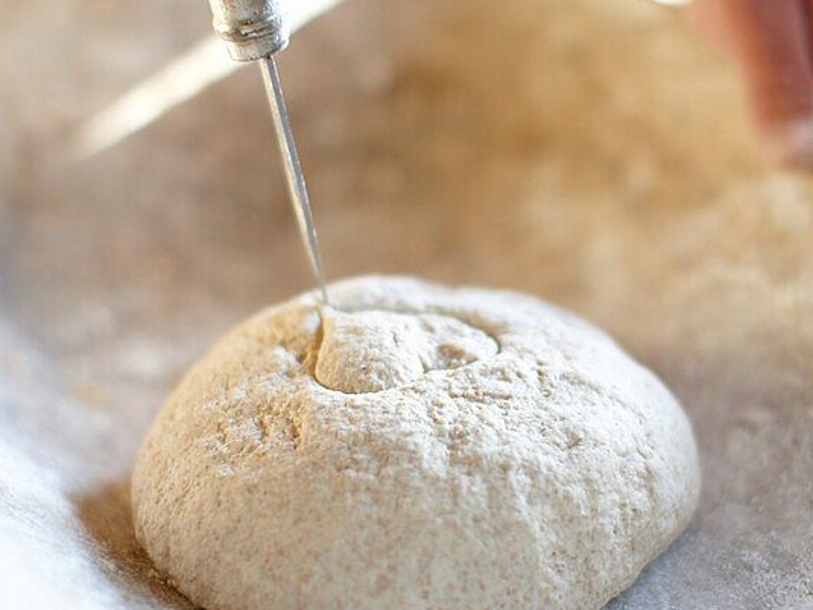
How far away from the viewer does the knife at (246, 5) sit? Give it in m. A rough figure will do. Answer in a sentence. Its depth is about 0.44 m.
